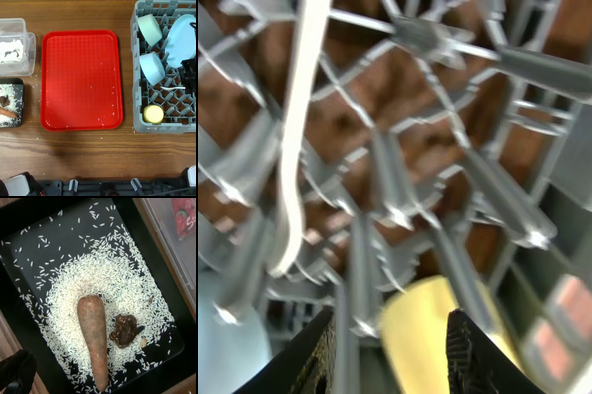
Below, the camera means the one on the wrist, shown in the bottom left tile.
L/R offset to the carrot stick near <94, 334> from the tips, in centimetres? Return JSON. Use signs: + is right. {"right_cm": -3.0}
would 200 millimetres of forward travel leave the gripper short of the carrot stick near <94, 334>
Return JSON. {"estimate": false}
